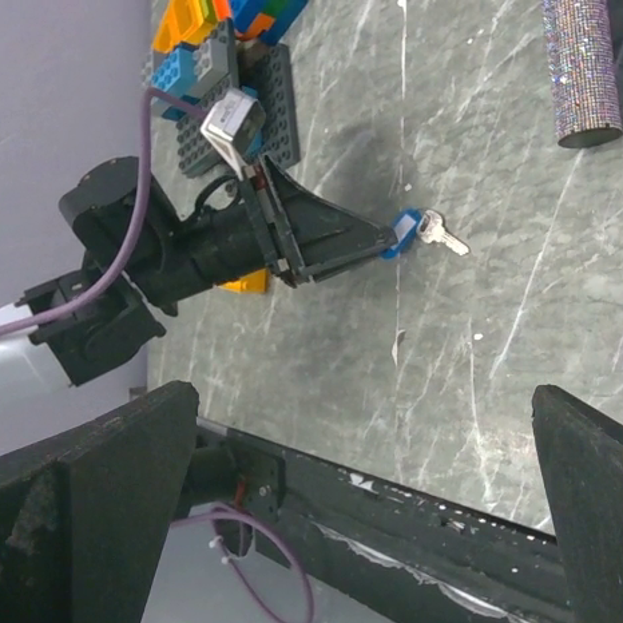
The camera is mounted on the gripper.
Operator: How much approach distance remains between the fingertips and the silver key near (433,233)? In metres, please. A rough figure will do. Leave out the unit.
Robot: 0.27
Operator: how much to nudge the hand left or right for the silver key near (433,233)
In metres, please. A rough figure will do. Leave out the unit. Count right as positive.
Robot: 0.05
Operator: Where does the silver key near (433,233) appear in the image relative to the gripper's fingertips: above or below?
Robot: above
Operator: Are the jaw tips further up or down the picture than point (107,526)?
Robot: up
